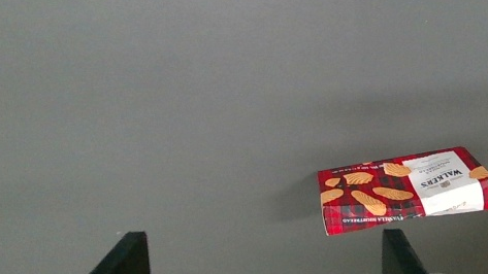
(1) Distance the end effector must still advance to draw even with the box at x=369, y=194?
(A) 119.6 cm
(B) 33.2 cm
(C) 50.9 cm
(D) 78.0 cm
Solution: (B)
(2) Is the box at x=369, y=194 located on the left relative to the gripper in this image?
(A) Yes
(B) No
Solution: (B)
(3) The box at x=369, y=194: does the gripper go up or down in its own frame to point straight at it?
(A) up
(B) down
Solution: (B)
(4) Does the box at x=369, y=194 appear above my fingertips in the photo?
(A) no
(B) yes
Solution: (B)
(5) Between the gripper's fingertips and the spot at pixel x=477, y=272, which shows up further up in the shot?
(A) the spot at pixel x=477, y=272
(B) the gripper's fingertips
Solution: (B)
